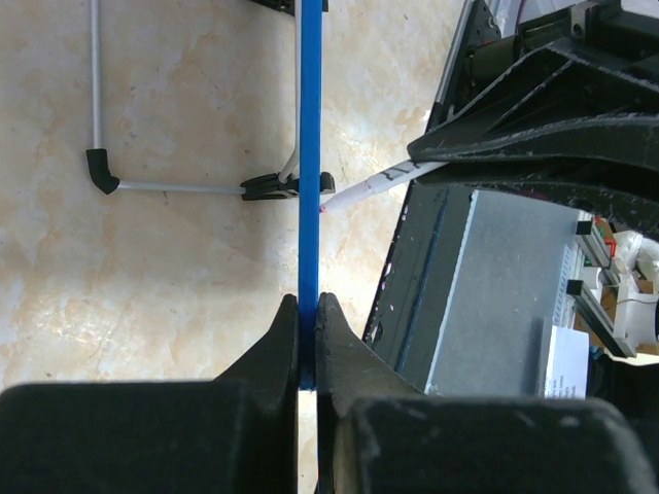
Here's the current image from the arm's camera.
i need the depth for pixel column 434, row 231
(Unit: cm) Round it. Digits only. 51
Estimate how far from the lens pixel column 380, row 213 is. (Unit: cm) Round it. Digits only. 44
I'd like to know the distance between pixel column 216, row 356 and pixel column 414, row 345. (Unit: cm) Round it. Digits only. 24
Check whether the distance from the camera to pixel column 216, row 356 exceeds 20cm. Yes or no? yes
